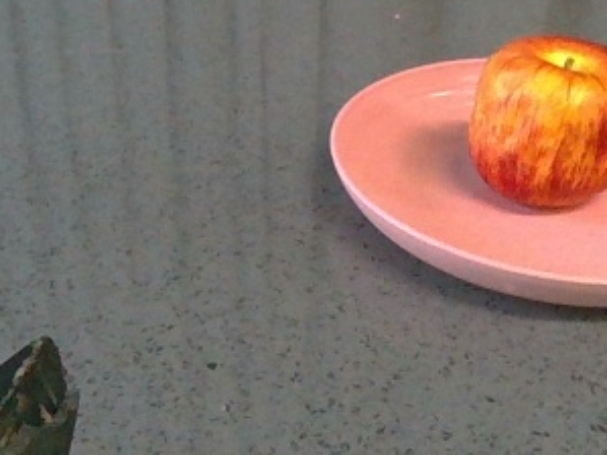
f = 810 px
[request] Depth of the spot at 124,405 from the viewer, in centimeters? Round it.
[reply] 26 cm or so.
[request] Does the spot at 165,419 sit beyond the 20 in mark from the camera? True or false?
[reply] false
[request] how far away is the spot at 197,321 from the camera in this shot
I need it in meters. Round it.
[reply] The spot at 197,321 sits about 0.29 m away.
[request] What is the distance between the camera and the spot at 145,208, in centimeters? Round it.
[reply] Estimated at 36 cm.
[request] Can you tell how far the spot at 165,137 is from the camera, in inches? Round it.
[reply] Its depth is about 16 in.
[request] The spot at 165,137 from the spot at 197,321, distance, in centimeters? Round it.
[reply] 15 cm
